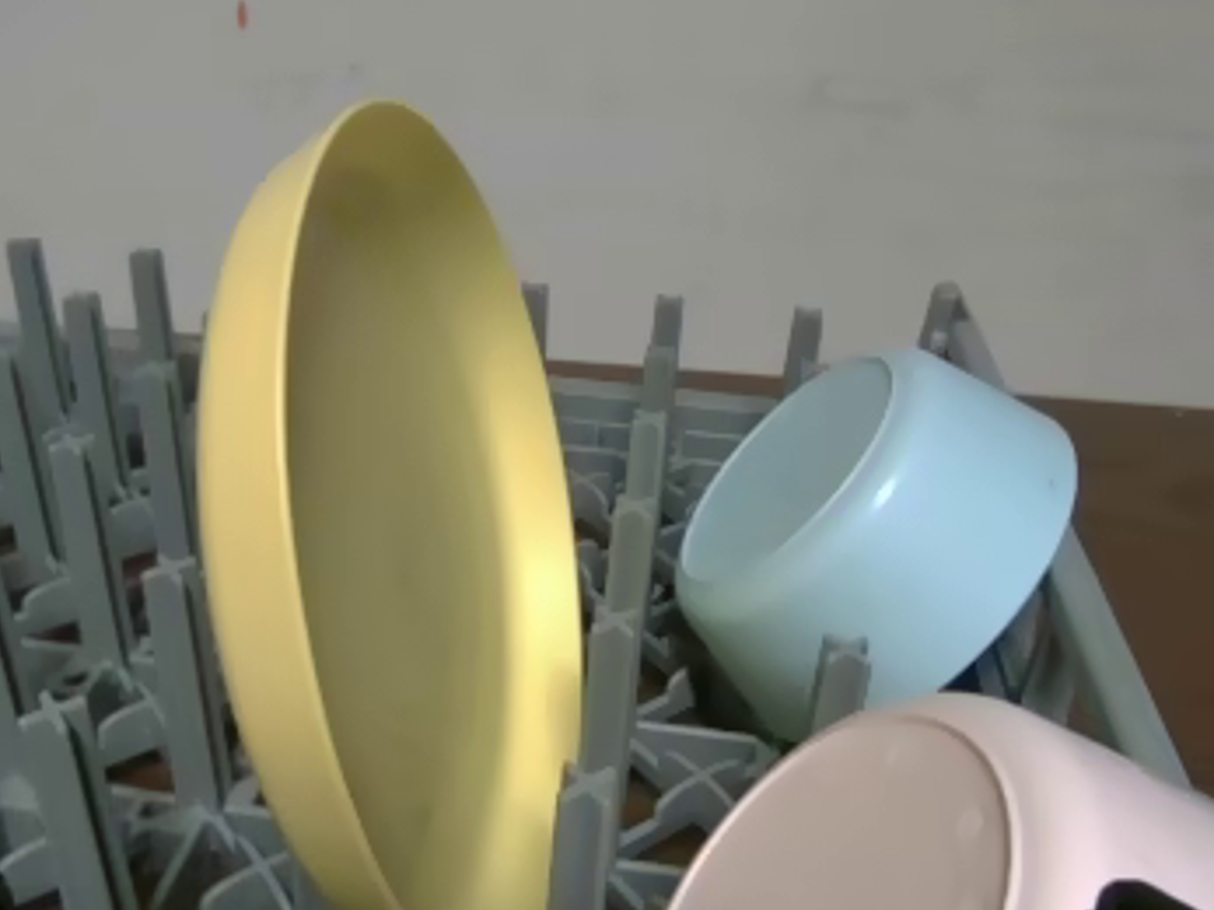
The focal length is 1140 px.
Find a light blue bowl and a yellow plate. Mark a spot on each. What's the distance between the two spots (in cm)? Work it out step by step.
Light blue bowl: at (876, 530), depth ≈ 27.4 cm
Yellow plate: at (379, 446), depth ≈ 26.2 cm
Offset in the image plane ≈ 11.9 cm
Depth offset = 27.4 - 26.2 = 1.2 cm
Total distance = sqrt(offset in the image plane^2 + depth offset^2) = sqrt(11.9^2 + 1.2^2) = 12.0 cm
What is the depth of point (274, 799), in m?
0.178
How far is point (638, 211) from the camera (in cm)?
58.6
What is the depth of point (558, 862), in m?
0.217
